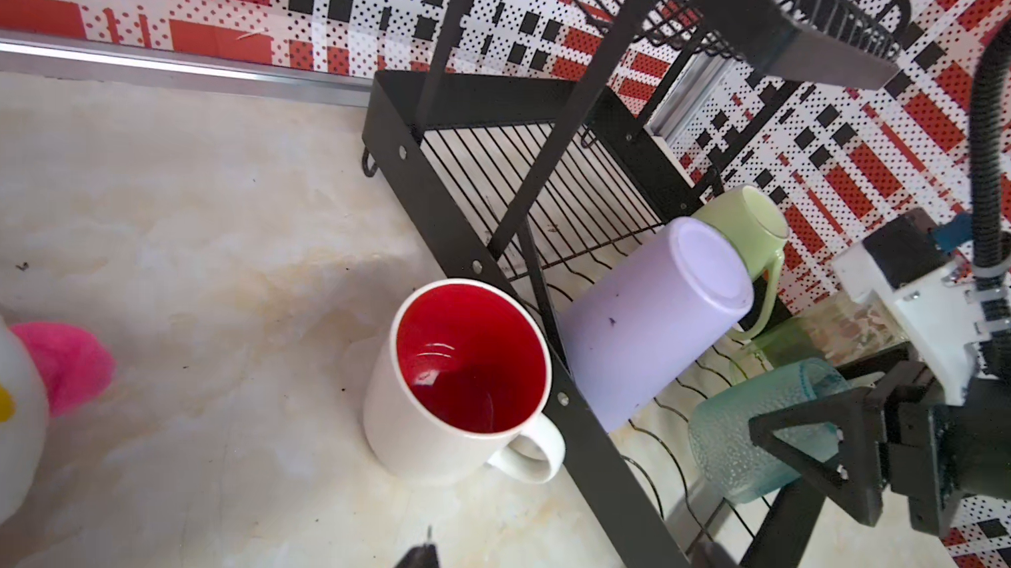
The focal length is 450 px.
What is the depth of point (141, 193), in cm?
26.3
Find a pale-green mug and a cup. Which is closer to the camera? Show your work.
Pale-green mug: pixel (744, 213), depth ≈ 36.7 cm
Cup: pixel (664, 305), depth ≈ 23.4 cm
Comparison: 23.4 < 36.7
Closer to the camera: cup
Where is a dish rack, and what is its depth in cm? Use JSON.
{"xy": [531, 180], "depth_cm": 24.2}
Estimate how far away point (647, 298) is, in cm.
23.9
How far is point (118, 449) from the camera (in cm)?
20.3
